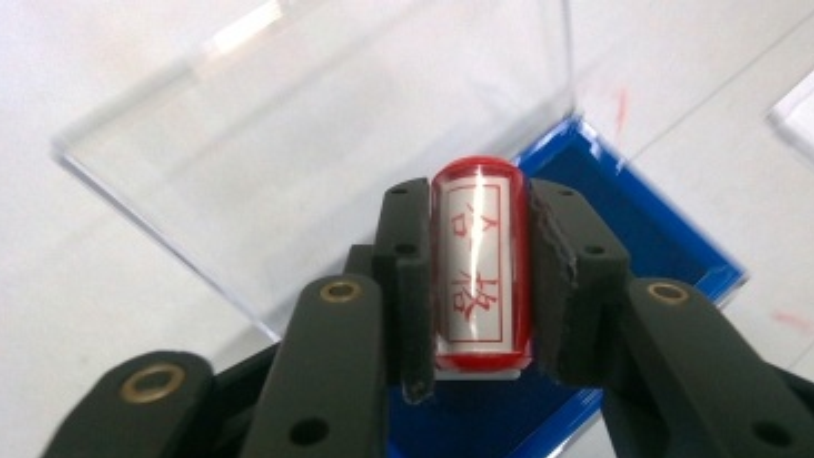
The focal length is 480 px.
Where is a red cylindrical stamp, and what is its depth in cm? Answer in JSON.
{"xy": [479, 187], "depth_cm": 10.8}
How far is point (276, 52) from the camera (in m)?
0.217
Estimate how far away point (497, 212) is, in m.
0.107
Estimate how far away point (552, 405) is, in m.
0.151
